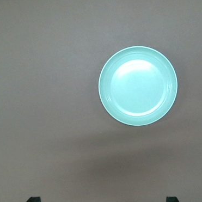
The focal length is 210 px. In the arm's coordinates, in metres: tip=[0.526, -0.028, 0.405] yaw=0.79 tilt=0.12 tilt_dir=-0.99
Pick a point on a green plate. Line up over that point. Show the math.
Green plate: pixel (138, 85)
Going straight down, the gripper lands at: (117, 114)
Error right in the picture ≈ 0.055 m
Error up in the picture ≈ 0.073 m
Picture right, in the arm's axes = (cos(yaw), sin(yaw)) = (cos(0.79), sin(0.79)) = (0.704, 0.710)
Picture up, in the arm's axes = (-sin(yaw), cos(yaw)) = (-0.710, 0.704)
Move = error right × picture right + error up × picture up = 0.055 × (0.704, 0.710) + 0.073 × (-0.710, 0.704) = (-0.013, 0.090) m
Target = tip + move = (0.526, -0.028) + (-0.013, 0.090) = (0.513, 0.062) m
Distance to move = √((-0.013)² + 0.090²) = 0.091 m
Lined up before the move (within 0.02 m)? 0.091 ≥ 0.02, so no
